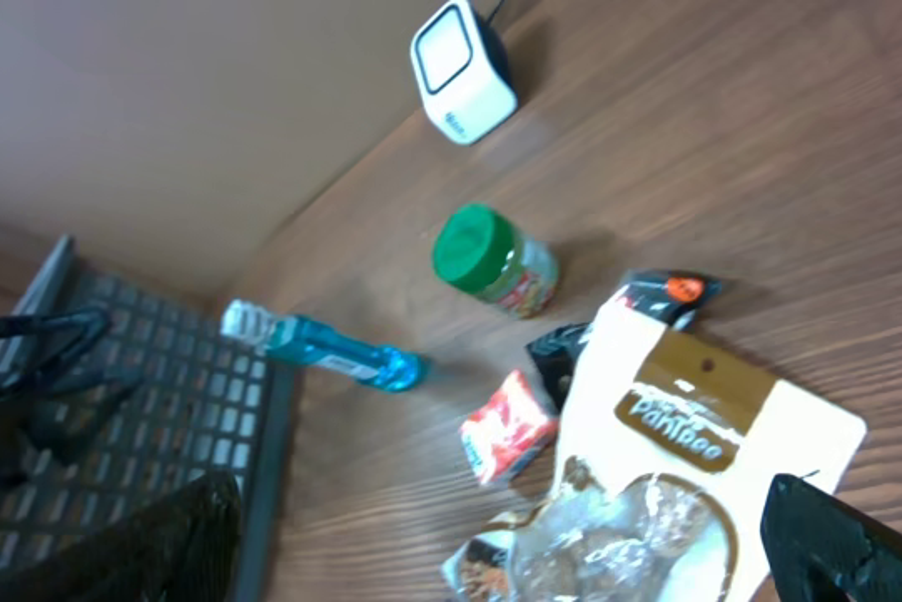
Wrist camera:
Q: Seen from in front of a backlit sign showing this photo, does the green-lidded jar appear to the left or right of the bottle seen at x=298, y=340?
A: right
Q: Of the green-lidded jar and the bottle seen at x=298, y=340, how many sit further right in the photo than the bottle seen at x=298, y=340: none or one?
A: one
